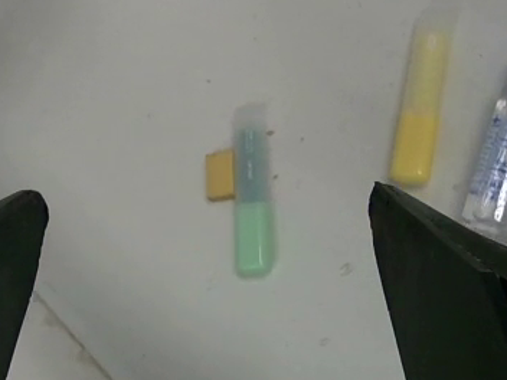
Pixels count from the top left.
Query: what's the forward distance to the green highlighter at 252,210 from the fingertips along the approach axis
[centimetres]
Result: approximately 11.9 cm
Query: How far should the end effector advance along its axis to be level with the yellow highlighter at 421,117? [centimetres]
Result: approximately 14.8 cm
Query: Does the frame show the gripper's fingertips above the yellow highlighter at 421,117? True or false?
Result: false
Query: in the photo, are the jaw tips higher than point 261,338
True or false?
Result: true
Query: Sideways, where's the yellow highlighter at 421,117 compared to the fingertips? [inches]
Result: 5.0 in to the right
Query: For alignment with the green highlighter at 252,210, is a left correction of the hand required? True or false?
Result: false
